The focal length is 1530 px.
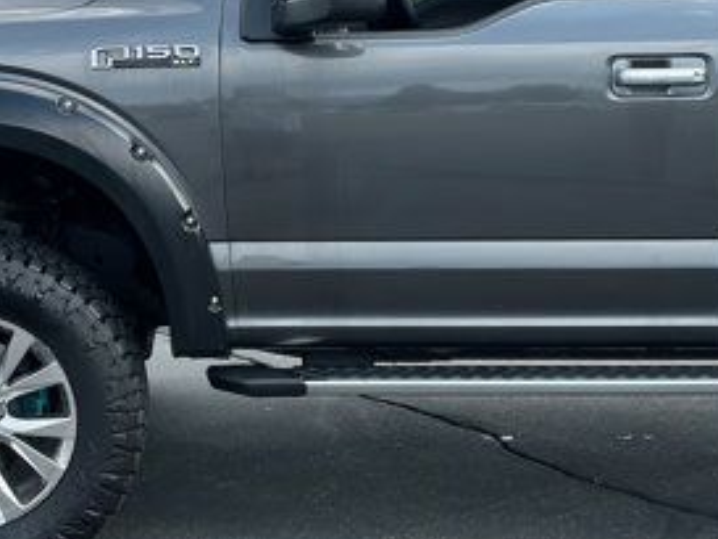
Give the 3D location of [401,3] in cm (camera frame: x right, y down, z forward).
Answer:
(12, -72, 416)

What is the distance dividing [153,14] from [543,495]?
188 cm

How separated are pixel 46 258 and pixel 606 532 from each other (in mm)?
1726

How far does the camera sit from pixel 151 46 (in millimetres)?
3738

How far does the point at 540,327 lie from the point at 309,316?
58cm

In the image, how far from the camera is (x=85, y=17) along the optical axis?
12.4ft

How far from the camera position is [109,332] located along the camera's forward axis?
3.80m

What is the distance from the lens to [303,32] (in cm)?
373

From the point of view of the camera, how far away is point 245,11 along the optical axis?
3771 mm

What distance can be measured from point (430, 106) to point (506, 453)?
1.61 meters

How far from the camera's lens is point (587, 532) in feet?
14.3

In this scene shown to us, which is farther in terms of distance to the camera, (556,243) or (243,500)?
(243,500)

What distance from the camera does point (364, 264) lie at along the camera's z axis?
3.81 m

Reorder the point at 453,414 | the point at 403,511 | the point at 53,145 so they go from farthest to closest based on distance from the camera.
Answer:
1. the point at 453,414
2. the point at 403,511
3. the point at 53,145

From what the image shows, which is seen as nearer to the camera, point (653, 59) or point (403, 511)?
point (653, 59)

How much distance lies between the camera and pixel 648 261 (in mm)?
3838

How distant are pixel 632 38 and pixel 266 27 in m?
0.89

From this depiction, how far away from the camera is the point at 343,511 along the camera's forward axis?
4.47 meters

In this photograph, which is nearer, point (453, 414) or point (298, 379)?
point (298, 379)

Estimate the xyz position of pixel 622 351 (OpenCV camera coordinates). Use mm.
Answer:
(670, 206, 4005)

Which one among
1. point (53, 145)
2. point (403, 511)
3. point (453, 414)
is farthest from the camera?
point (453, 414)

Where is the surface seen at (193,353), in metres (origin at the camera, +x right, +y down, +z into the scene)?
(-0.42, 0.21, 3.90)

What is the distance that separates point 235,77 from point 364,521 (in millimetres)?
1388
